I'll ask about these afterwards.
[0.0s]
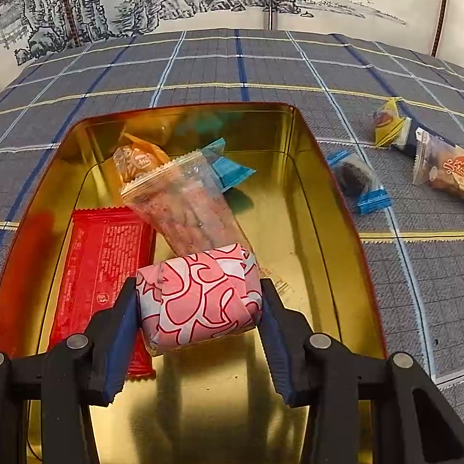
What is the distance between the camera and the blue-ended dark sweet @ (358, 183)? Roughly 19.2 cm.
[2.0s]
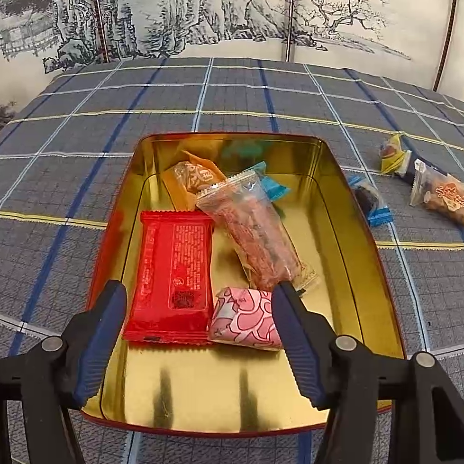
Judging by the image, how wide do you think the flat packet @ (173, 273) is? Roughly 5.1 cm.
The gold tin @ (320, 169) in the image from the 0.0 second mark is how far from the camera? Roughly 16.3 cm.
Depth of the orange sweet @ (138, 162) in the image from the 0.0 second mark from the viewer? Roughly 19.2 cm.
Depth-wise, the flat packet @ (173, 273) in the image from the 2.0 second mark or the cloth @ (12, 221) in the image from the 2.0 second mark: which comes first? The flat packet.
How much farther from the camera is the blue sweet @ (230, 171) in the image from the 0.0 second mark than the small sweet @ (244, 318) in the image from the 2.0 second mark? 3.8 cm.
